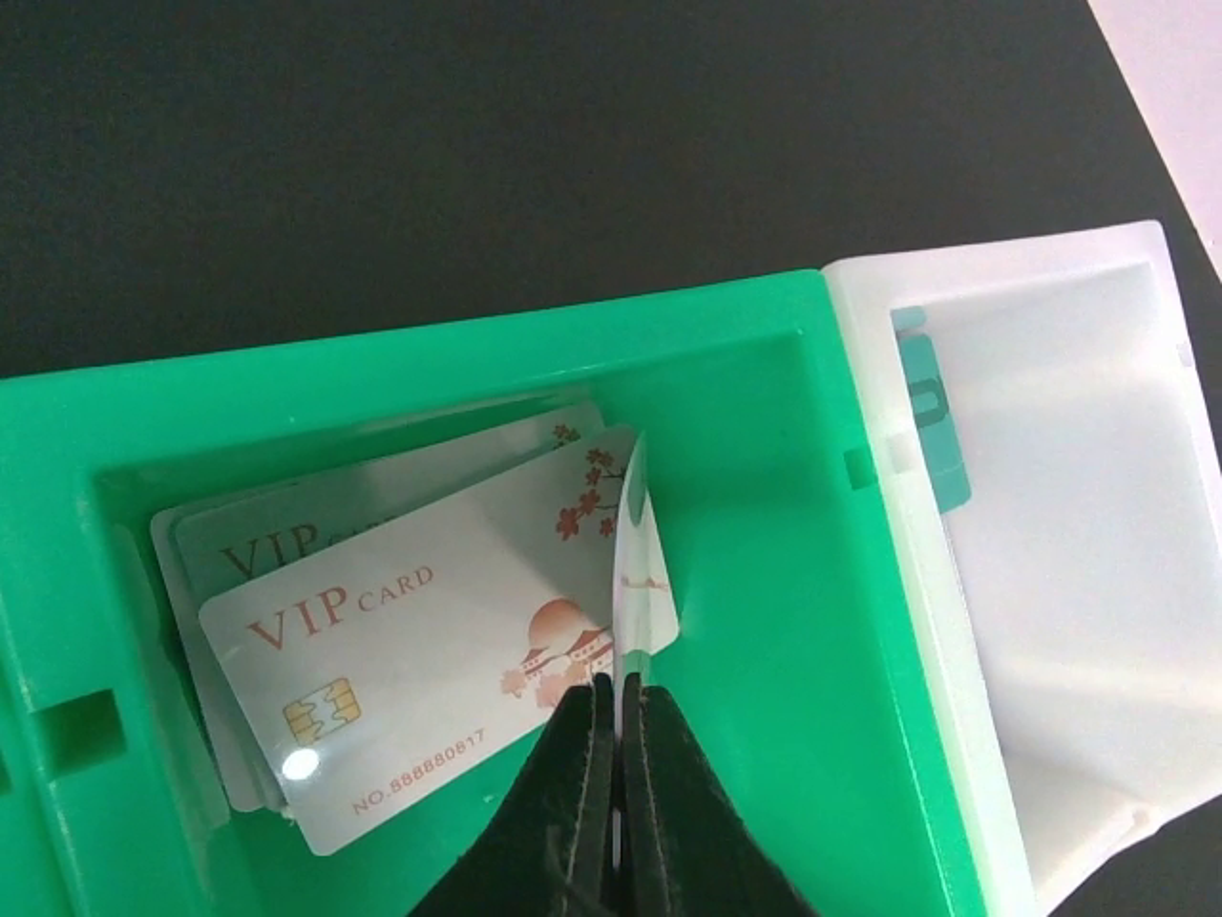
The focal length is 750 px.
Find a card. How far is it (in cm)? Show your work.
Pixel: (388, 660)
Endpoints: (410, 514), (510, 741)
Apparent span = sqrt((510 - 410)^2 + (741 - 514)^2) = 248 px
True span ≈ 4.9 cm
Distance from the camera = focal length * true span / apparent span = 750 * 4.9 / 248 = 14.8 cm
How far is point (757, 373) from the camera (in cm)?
13.3
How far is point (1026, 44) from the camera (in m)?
0.317
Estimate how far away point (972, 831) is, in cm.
13.0
